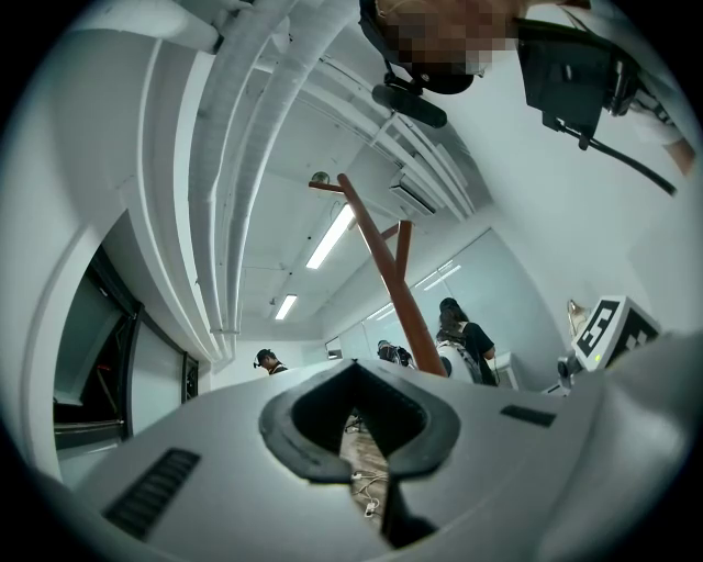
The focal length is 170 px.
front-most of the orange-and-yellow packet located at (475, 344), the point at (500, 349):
Orange-and-yellow packet not found
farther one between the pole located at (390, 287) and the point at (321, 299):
The point at (321, 299)
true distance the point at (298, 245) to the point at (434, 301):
2.5m
